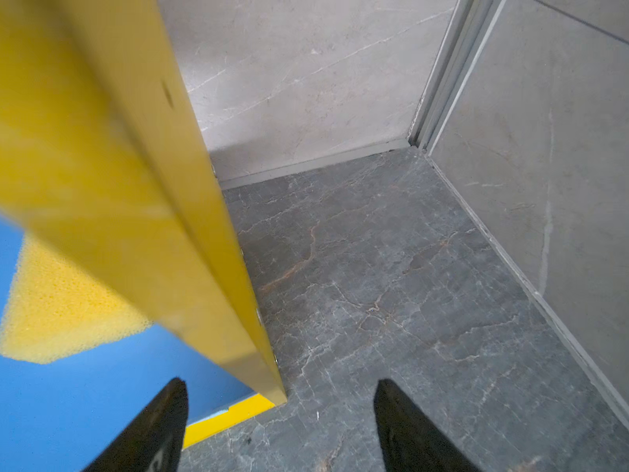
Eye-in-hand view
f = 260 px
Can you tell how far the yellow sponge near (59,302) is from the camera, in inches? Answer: Somewhere near 4.8 in.
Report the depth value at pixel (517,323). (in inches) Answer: Depth: 12.1 in.
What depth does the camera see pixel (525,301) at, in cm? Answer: Roughly 32.2 cm.
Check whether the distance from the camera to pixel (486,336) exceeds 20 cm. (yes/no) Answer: Yes.
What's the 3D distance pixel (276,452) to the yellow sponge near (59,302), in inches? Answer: About 8.2 in apart.
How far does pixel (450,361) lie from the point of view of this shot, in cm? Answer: Close to 28.3 cm.
